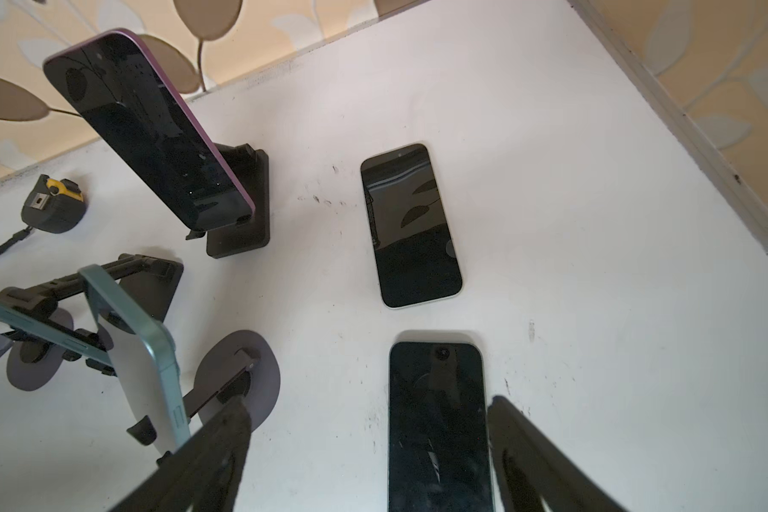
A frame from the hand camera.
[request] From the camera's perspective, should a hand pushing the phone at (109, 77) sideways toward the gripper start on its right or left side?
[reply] left
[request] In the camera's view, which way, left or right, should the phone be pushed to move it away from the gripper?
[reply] left
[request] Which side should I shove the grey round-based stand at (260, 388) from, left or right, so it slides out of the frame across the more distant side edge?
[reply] left
